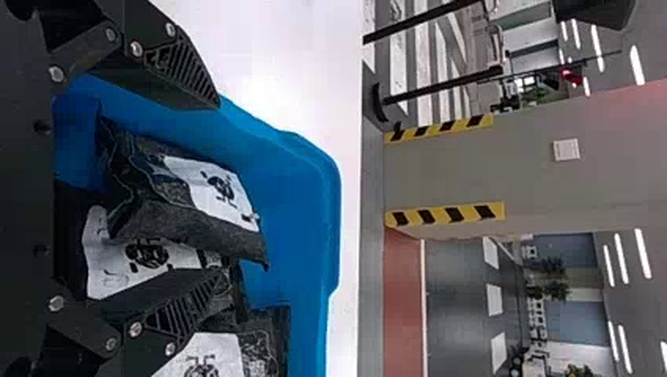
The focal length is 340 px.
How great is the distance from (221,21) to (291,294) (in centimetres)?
26.9

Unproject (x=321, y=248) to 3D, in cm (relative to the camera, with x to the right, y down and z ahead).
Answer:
(-1.5, 5.5, 30.5)

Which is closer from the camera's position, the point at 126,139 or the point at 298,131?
the point at 126,139

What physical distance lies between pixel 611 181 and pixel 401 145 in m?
1.271

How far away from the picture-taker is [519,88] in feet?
30.014

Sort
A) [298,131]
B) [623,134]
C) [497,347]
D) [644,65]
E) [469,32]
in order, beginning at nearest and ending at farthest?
[298,131] < [623,134] < [644,65] < [497,347] < [469,32]

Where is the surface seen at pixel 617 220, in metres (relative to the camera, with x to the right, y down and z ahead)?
(1.724, 0.209, 2.095)

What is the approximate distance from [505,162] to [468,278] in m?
3.109

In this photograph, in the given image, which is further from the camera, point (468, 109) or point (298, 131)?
point (468, 109)

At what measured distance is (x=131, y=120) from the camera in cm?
21.4

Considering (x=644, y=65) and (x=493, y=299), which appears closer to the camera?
(x=644, y=65)

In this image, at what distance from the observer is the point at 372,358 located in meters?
2.070

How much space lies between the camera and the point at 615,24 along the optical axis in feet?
5.439

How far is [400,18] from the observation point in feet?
11.057

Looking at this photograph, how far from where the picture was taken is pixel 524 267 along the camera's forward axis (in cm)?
1173.3

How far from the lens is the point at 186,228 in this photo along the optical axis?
199mm

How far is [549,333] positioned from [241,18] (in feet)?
45.098

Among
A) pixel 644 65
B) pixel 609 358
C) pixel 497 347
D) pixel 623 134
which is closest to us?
pixel 623 134

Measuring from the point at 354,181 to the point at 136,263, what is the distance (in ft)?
1.211

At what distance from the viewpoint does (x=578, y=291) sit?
1101.5 cm

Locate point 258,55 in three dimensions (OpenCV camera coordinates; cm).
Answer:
(-8.7, -14.3, 37.0)

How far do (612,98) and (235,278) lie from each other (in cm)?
242.7

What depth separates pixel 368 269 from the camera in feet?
7.118
